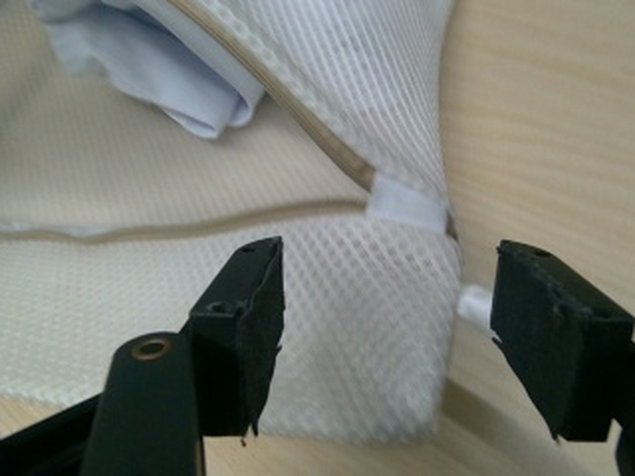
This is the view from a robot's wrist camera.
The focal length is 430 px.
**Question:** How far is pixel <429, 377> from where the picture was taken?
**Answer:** Close to 11.7 cm.

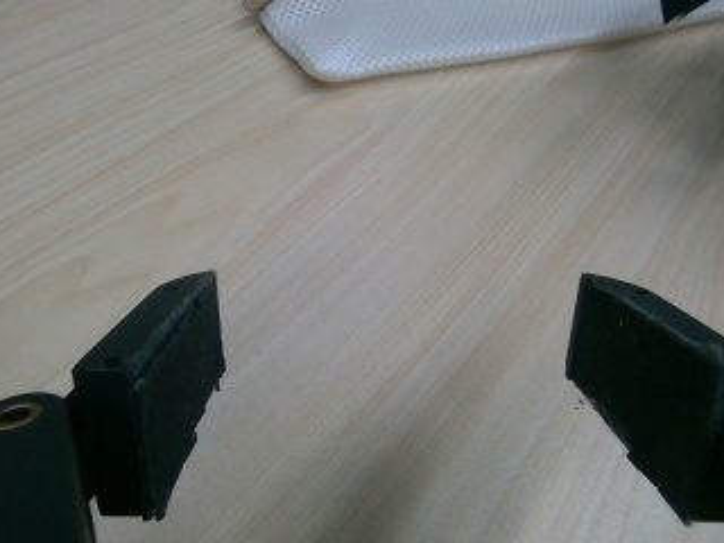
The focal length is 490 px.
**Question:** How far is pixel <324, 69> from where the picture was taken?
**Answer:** Close to 22.0 cm.

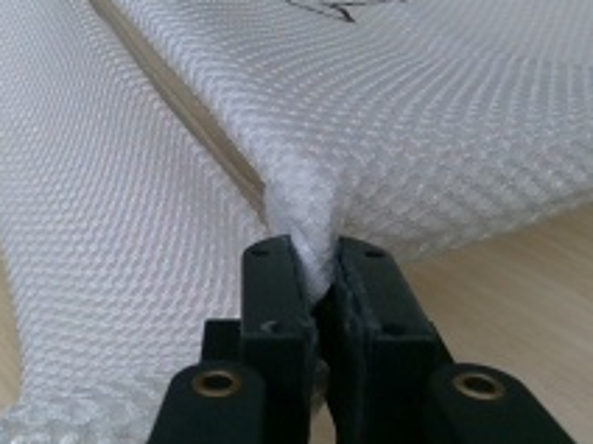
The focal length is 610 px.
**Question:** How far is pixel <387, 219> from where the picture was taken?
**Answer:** Close to 13.6 cm.

